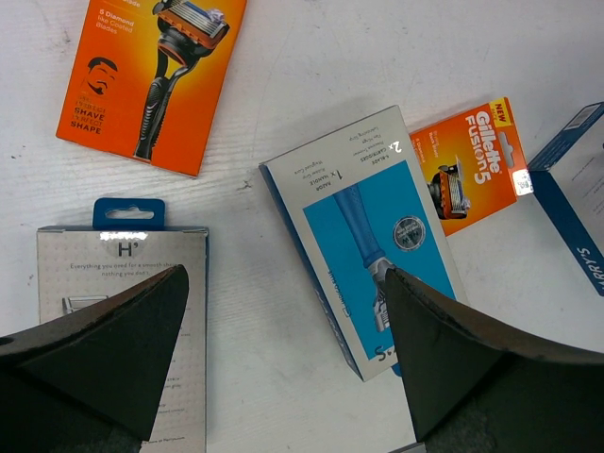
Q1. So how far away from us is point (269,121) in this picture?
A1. Around 31.5cm

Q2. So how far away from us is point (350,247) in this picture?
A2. Around 27.9cm

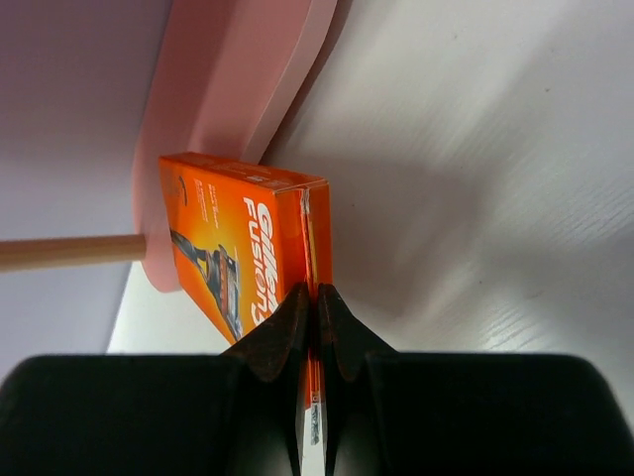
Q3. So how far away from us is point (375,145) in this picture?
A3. Around 20.4cm

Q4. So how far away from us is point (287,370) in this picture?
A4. Around 7.5cm

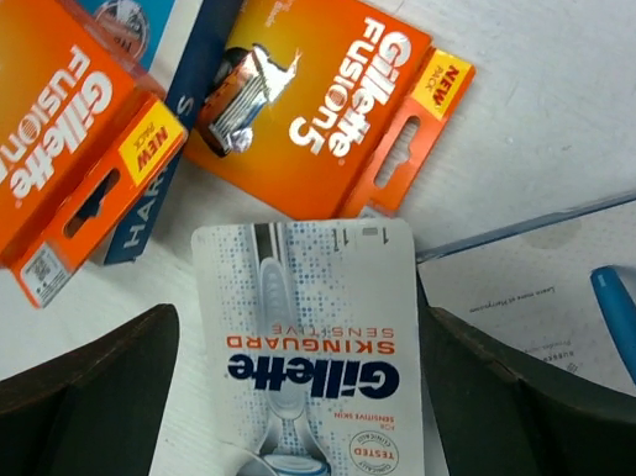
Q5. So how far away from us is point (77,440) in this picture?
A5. Around 8.3cm

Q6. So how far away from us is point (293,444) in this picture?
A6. Around 23.9cm

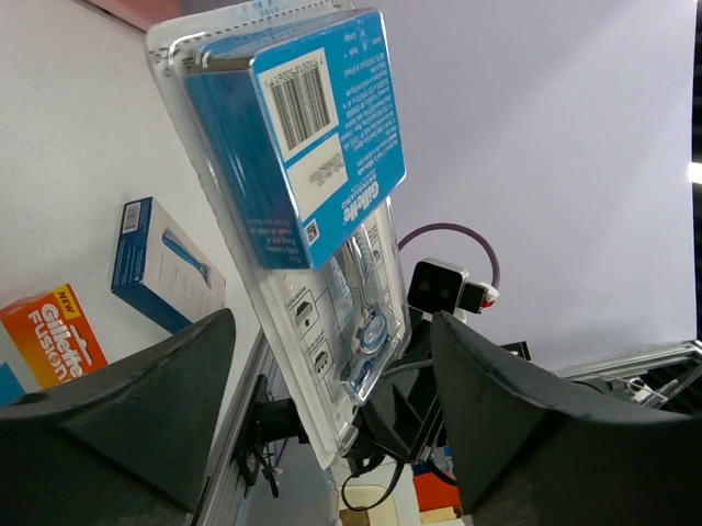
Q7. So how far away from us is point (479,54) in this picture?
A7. Around 78.2cm

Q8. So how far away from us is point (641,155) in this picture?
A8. Around 84.1cm

